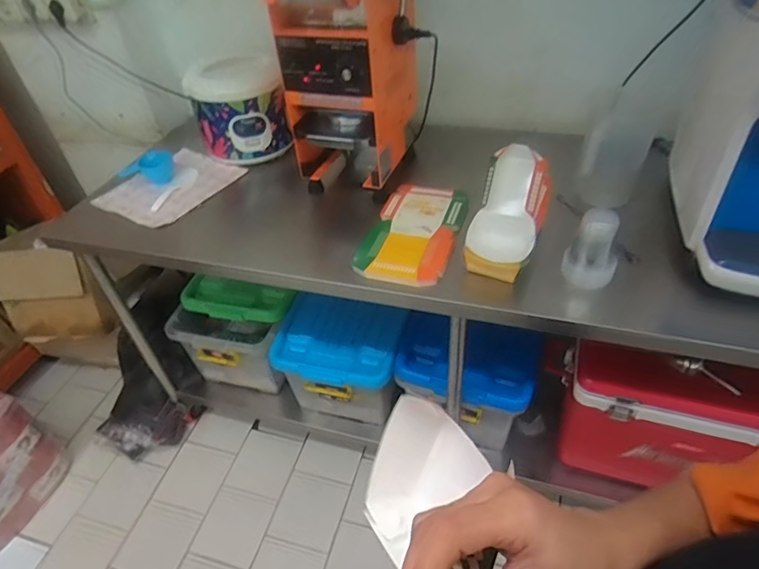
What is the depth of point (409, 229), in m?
1.01
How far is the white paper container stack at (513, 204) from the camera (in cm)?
90.9
